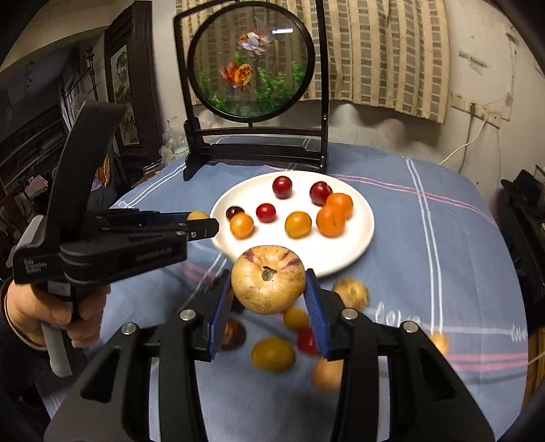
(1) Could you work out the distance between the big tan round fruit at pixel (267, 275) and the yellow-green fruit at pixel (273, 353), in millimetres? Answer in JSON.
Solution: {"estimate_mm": 112}
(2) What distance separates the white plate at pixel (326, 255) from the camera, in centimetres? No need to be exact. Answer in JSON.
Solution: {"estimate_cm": 28}
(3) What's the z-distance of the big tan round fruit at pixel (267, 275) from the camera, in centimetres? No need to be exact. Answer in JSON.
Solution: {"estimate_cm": 10}
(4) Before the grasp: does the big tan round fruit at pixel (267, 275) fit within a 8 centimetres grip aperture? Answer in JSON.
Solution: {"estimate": true}
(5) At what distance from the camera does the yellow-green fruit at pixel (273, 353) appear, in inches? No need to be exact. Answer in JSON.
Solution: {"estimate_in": 6}
